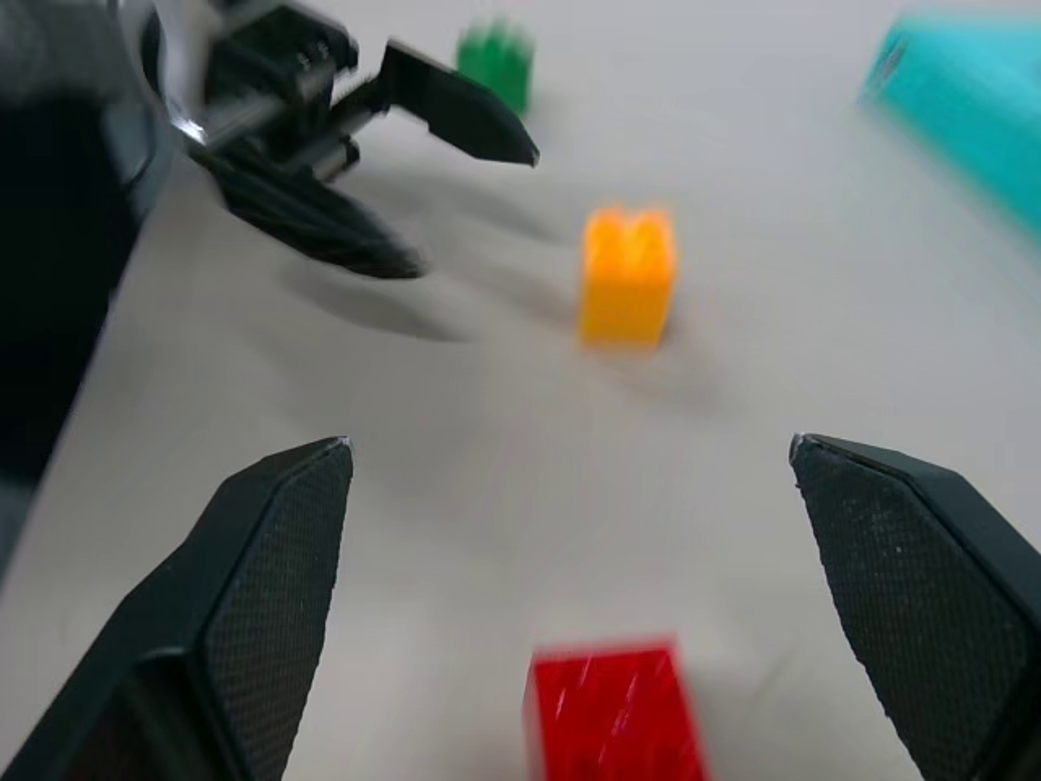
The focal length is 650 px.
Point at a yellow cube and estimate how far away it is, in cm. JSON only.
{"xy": [628, 274], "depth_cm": 21.4}
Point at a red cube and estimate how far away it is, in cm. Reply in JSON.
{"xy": [615, 716], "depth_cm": 11.6}
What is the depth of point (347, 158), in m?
0.255
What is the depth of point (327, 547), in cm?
8.8
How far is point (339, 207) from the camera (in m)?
0.196
